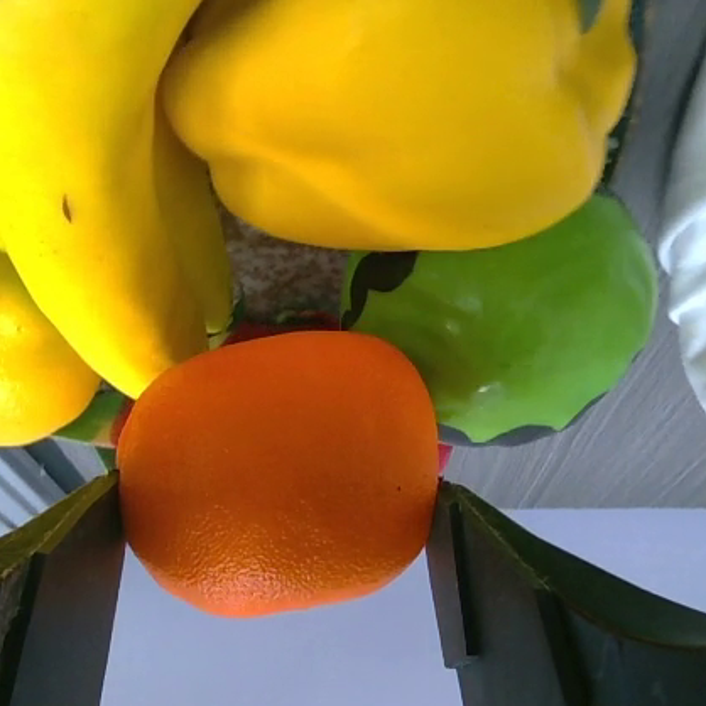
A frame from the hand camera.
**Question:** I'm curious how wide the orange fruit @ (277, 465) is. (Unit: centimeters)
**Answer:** I'd say 6.6 centimeters.

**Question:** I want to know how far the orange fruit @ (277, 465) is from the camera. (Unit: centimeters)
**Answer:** About 12.6 centimeters.

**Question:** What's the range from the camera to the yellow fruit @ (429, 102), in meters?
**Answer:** Approximately 0.107 meters.

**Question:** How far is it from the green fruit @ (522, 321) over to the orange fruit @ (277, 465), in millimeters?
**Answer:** About 68 millimeters.

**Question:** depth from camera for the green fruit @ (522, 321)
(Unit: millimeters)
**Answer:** I'd say 151 millimeters.

